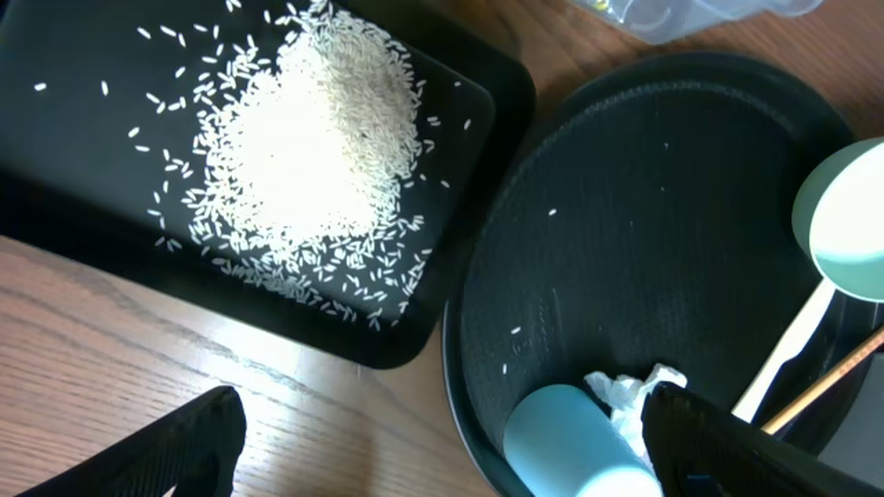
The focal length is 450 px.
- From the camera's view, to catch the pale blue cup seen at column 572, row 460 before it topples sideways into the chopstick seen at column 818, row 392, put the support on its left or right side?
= right
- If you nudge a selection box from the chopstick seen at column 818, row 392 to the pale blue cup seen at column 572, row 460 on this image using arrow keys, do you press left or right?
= left
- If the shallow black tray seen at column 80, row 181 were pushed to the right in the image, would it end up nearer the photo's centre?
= yes
